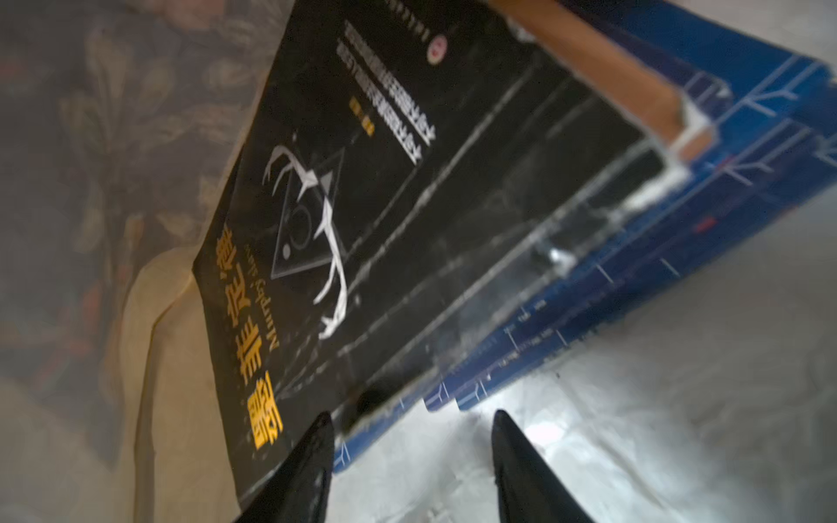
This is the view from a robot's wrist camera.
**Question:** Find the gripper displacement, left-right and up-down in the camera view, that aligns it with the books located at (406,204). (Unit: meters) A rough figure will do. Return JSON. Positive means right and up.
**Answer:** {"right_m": 0.00, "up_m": 0.06}

